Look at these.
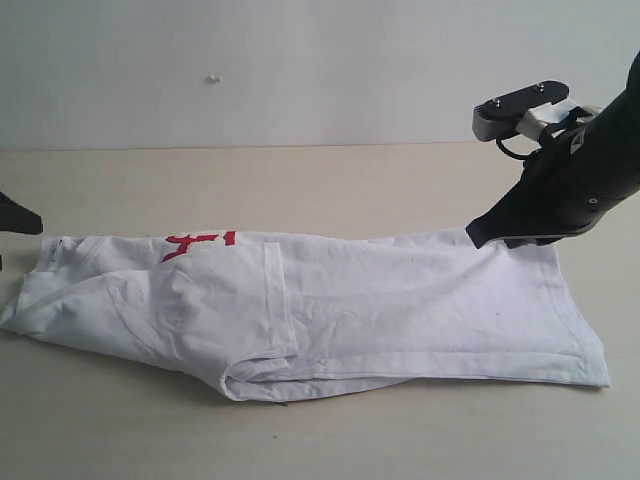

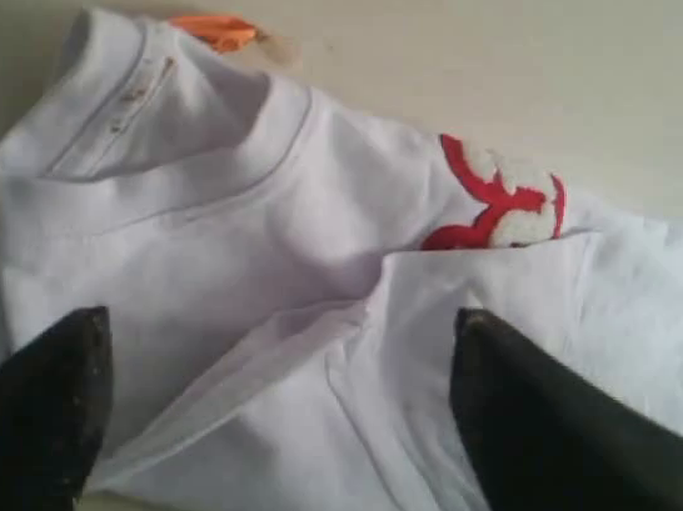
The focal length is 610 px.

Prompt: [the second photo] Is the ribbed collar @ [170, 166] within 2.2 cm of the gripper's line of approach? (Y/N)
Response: N.

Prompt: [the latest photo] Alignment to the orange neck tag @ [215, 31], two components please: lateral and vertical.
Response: 3 cm to the left, 5 cm up.

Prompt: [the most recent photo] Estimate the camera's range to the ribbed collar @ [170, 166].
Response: 22 cm.

